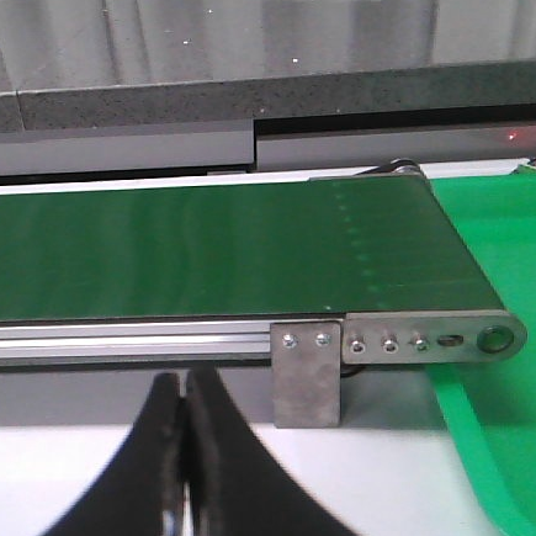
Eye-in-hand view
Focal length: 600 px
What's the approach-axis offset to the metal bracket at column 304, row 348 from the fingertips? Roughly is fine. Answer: 15 cm
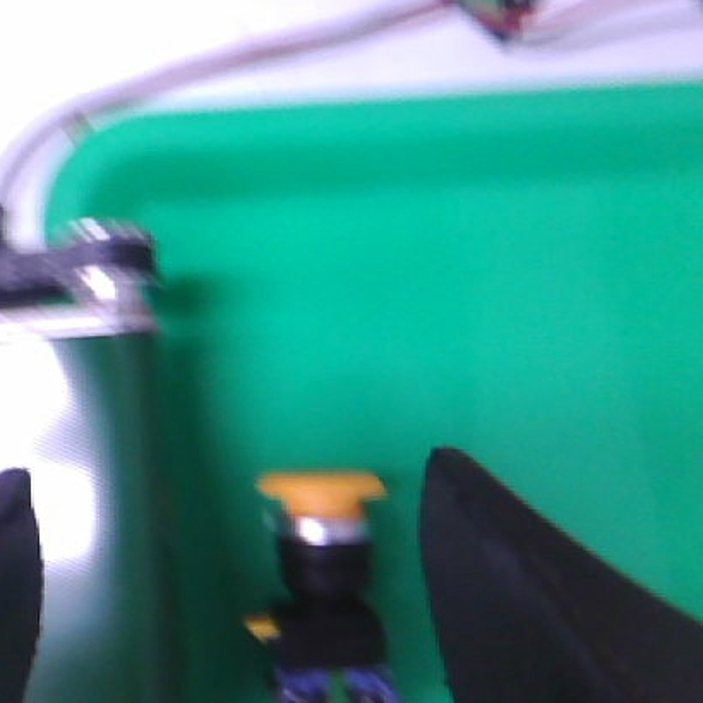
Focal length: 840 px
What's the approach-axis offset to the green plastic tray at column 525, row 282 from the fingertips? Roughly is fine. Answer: 17 cm
